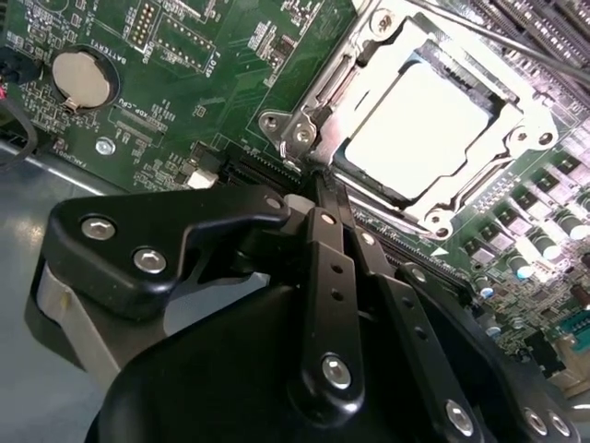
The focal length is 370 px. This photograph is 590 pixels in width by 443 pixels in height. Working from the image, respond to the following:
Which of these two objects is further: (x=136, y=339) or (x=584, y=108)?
(x=584, y=108)

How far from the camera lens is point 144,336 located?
7.1cm

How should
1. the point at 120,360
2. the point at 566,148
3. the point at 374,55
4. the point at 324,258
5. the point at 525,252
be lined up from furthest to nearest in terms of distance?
the point at 525,252
the point at 566,148
the point at 374,55
the point at 324,258
the point at 120,360

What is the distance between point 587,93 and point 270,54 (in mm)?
119

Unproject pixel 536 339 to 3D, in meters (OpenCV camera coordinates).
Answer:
(0.141, 0.070, 0.211)

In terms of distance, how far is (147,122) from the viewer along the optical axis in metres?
0.146

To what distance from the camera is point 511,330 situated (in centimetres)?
21.2

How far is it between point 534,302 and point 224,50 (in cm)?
20.2

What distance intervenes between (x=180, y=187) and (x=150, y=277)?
99 mm

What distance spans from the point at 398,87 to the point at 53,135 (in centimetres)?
13.8

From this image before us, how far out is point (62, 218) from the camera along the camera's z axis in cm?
7.3

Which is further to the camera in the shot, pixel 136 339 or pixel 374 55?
pixel 374 55

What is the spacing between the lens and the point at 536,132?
141 mm

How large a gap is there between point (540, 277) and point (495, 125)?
0.098 meters

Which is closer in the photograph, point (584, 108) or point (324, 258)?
point (324, 258)

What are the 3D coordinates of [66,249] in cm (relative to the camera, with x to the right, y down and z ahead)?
(-4.4, 0.6, 7.0)

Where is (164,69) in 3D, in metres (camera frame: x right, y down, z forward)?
(-0.048, -0.055, 0.135)

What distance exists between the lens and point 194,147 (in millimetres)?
152

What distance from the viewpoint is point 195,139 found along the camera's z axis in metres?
0.150

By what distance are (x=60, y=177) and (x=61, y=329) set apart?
3.80 inches

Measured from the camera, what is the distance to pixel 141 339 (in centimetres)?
7.0

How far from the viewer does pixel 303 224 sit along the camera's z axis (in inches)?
4.67

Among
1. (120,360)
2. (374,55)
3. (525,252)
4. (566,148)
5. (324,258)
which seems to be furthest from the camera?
(525,252)
